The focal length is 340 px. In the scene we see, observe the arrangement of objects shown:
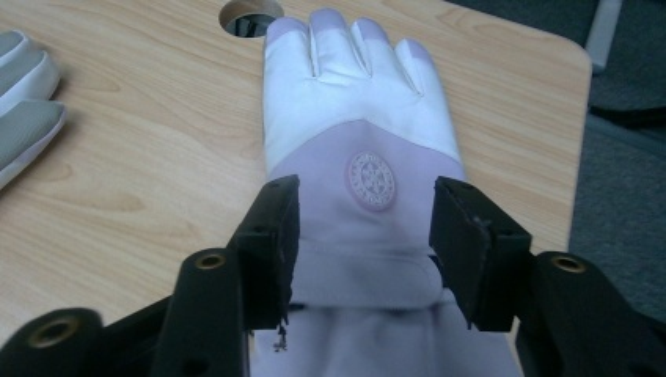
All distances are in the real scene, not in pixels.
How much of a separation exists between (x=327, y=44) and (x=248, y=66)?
69 mm

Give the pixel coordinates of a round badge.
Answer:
(371, 179)

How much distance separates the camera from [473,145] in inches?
8.53

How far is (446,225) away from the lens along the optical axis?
9.2 centimetres

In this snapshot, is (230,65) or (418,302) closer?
(418,302)

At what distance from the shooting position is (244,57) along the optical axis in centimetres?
24.4

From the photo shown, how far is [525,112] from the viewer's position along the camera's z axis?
0.230 meters

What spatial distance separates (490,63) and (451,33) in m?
0.039

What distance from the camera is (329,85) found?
0.594ft

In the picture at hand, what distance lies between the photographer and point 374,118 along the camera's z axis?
17.6 cm

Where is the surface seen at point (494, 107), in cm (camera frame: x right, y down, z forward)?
(11.0, -5.5, 23.1)

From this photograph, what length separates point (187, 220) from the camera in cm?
18.9

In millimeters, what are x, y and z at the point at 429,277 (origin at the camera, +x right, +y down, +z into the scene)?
(37, 34, 130)

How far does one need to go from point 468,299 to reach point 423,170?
100 mm

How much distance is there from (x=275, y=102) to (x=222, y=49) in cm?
9.6

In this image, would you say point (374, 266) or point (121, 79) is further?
point (121, 79)

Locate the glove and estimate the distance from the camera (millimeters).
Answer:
[346,101], 176 millimeters

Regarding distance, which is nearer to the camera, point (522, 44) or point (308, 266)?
point (308, 266)

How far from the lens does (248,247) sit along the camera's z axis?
0.072 meters
